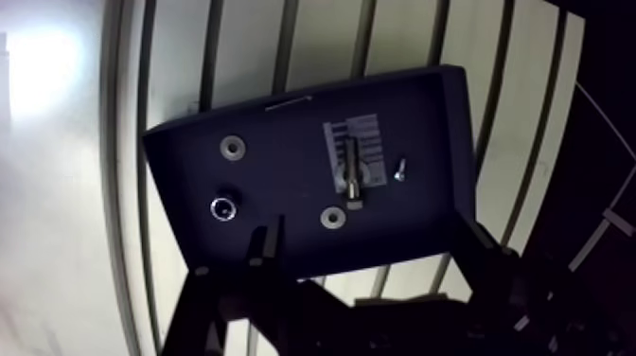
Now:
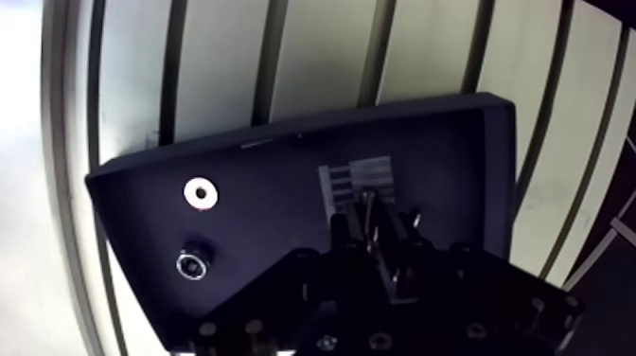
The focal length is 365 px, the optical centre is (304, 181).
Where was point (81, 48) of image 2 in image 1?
[134, 38]
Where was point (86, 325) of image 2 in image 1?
[120, 282]
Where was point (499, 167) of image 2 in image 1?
[457, 116]
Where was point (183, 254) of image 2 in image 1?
[217, 198]
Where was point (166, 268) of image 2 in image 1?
[200, 212]
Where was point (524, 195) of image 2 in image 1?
[486, 148]
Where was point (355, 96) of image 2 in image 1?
[348, 71]
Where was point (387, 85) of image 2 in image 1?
[372, 63]
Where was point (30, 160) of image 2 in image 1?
[84, 130]
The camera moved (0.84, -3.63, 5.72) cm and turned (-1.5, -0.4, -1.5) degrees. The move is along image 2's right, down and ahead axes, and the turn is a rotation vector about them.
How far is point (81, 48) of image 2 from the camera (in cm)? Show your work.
Same point in image 1: (134, 38)
Lens distortion: too large to triangulate
Depth: about 16.6 cm
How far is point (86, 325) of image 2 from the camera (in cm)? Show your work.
Same point in image 1: (120, 282)
Lens distortion: too large to triangulate
Depth: about 24.0 cm
